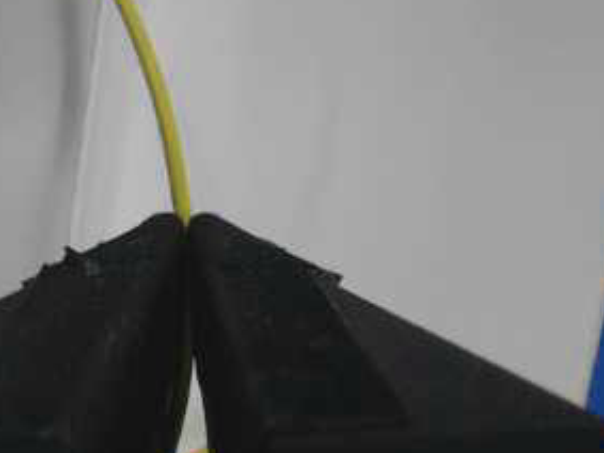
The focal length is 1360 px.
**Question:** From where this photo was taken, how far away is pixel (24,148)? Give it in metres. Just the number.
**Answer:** 0.185

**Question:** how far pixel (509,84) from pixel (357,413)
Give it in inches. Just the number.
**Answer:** 5.2

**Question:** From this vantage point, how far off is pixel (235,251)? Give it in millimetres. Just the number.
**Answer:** 139

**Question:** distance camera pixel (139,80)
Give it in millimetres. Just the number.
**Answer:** 202

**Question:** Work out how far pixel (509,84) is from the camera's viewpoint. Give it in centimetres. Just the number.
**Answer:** 21.2

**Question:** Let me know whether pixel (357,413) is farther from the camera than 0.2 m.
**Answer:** No.

